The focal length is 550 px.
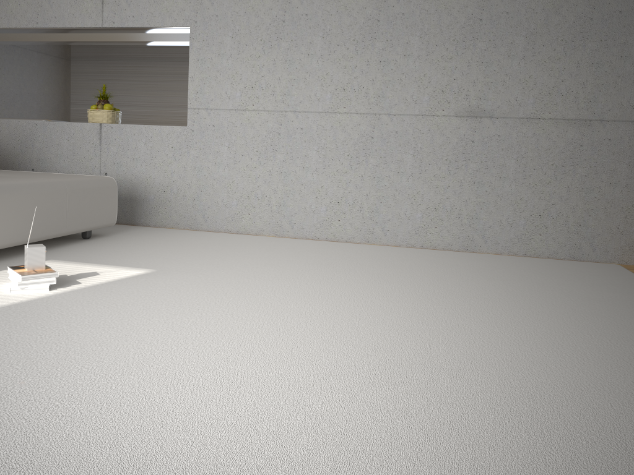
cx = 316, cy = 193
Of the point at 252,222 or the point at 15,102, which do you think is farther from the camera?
the point at 15,102

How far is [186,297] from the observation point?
296cm

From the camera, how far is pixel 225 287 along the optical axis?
3.21 meters

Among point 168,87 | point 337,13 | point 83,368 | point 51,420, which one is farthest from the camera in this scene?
point 168,87

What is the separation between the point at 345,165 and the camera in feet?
16.4

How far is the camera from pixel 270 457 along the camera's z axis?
1447 mm

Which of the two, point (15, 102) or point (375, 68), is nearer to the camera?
point (375, 68)

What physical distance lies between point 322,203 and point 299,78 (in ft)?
3.84

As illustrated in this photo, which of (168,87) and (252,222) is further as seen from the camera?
(168,87)

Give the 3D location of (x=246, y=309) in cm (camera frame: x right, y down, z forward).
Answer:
(-36, 59, 278)

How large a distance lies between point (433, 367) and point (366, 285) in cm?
131

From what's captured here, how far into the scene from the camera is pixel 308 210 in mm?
5114

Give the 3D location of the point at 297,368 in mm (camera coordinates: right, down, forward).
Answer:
(-73, 657, 2056)

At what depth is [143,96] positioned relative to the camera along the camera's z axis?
9868mm

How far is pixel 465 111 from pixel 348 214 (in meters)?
1.38

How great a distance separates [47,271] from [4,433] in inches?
64.5

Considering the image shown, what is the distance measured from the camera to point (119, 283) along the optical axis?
3188 millimetres

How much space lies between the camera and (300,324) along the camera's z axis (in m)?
2.58

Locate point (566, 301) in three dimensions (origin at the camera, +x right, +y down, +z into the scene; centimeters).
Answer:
(148, 64, 324)

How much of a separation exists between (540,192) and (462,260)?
957mm

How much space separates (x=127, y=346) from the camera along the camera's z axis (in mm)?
2205

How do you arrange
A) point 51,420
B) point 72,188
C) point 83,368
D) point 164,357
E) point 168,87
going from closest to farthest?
point 51,420, point 83,368, point 164,357, point 72,188, point 168,87

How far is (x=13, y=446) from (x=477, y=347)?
1.76 meters
